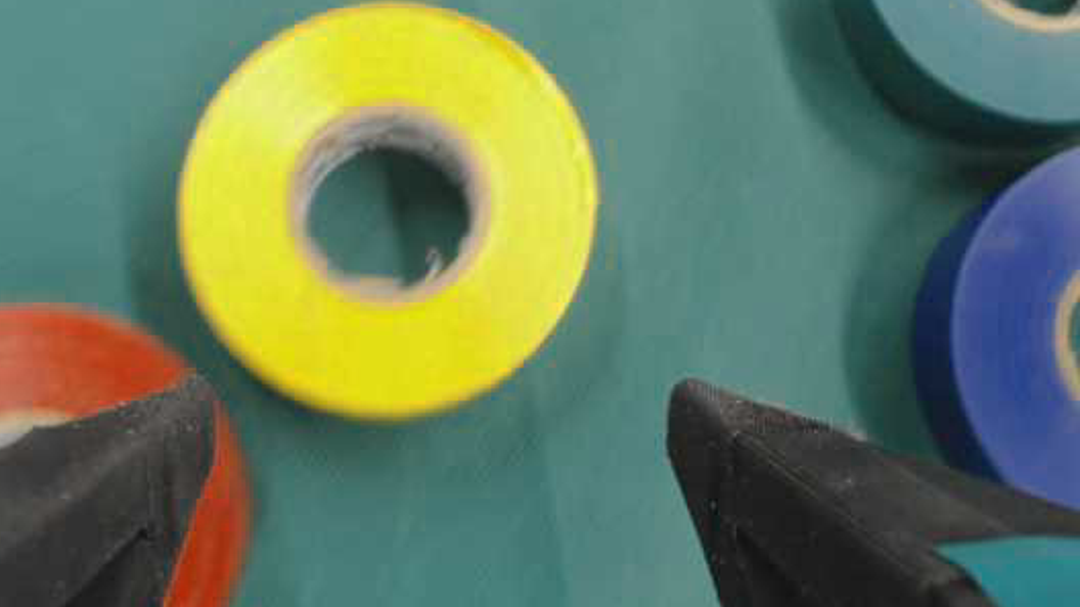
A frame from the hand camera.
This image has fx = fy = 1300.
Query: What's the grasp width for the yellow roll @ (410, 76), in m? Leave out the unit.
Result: 0.076
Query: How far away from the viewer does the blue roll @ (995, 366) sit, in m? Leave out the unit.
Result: 0.231
